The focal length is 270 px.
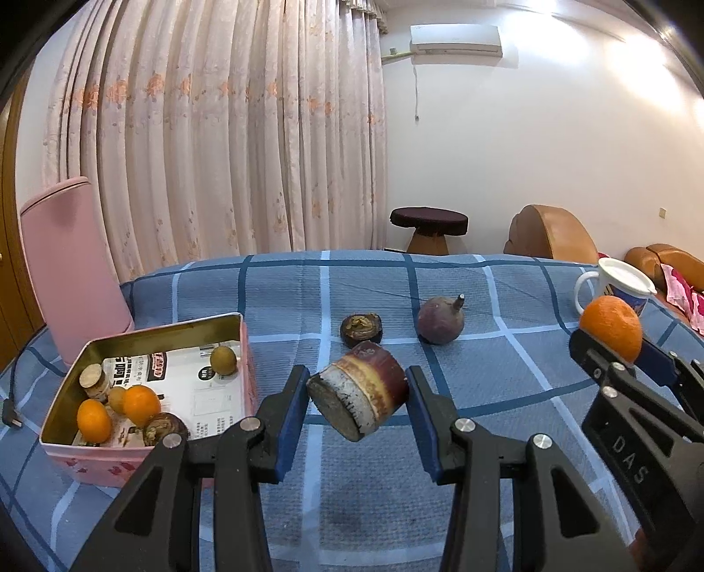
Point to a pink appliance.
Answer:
[75, 268]

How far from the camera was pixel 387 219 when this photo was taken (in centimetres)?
253.0

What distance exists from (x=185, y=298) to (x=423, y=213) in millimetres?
1995

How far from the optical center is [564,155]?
1539mm

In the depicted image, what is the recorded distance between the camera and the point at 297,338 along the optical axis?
0.913ft

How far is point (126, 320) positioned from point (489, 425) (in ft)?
1.42

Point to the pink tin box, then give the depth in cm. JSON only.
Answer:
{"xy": [144, 339], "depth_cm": 21.8}

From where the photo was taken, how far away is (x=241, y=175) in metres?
1.07

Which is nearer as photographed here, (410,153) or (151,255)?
(151,255)

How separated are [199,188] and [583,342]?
48.88 inches

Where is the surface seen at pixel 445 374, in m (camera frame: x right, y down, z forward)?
(0.084, 0.065, 0.234)

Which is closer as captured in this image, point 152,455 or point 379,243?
point 152,455

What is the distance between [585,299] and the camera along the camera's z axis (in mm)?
299

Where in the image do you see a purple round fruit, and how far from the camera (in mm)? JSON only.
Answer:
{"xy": [441, 320], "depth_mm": 255}

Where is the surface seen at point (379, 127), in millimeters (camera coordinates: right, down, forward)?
(214, -1535, 1997)

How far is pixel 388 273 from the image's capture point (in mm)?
322

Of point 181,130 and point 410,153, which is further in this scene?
point 410,153

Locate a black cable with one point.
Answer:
[12,409]

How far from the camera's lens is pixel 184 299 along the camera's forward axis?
0.31 meters

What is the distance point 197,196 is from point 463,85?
228.6cm

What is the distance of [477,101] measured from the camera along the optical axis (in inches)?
65.99

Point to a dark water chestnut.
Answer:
(362, 331)
